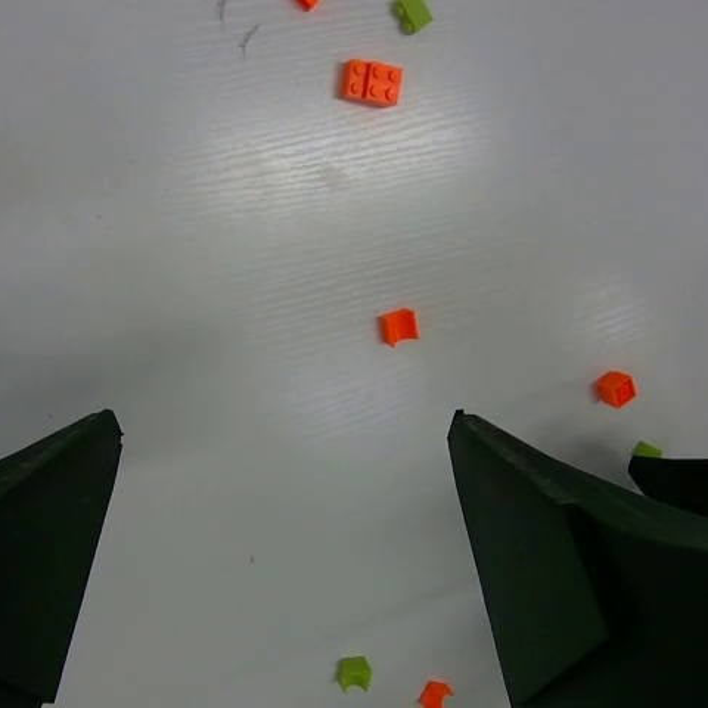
Based on this wrist cam shot, is the green lego at 353,667 left of where the TCP is now?
Answer: no
Along the approach direction, how far must the gripper still advance to reach the orange lego at 615,387 (millimeters)?
Answer: 129
In this wrist-cam shot, is the orange lego at 615,387 on the left or the right side of the fingers?
Answer: right
